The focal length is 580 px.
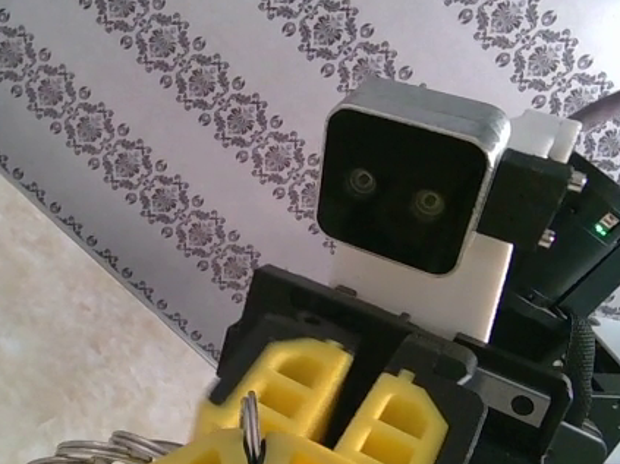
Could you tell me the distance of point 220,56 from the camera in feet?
2.053

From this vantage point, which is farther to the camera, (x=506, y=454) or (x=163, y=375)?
(x=163, y=375)

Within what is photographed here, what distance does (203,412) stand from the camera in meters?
0.128

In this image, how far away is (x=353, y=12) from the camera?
610 millimetres

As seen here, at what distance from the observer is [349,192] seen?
0.160 m

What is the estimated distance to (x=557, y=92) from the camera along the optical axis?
2.077ft

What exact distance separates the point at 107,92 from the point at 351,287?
0.546 metres

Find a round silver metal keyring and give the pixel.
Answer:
(252, 425)

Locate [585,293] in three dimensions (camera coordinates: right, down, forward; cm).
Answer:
(11.1, 2.5, 24.5)

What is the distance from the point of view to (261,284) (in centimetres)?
17.9

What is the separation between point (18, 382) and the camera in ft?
1.348

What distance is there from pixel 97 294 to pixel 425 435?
49.9cm

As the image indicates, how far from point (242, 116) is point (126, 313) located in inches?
9.88

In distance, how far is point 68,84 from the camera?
0.637 m

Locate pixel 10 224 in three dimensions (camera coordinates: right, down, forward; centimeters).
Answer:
(-29.0, -0.7, 53.4)

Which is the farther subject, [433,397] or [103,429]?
[103,429]

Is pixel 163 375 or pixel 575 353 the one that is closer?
pixel 575 353

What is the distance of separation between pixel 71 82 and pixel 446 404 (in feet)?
2.033
